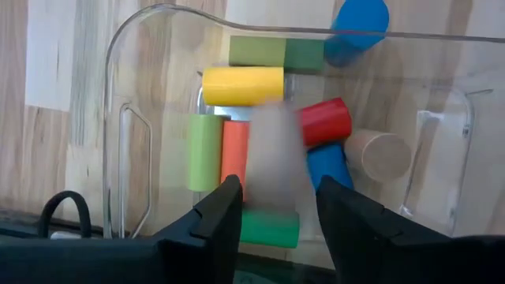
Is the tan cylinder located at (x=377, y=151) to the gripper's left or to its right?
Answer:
Right
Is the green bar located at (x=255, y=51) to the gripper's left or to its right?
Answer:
Left
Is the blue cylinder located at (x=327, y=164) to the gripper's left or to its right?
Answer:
Right
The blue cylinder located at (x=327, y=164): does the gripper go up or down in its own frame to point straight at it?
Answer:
Down
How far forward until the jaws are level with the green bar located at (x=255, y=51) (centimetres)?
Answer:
12.5 cm
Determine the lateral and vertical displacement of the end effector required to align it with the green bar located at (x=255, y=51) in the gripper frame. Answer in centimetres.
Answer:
1.0 cm left / 5.5 cm up
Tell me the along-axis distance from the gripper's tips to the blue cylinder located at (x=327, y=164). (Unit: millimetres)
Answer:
77 mm
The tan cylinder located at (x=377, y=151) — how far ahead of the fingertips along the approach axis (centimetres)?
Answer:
5.3 cm
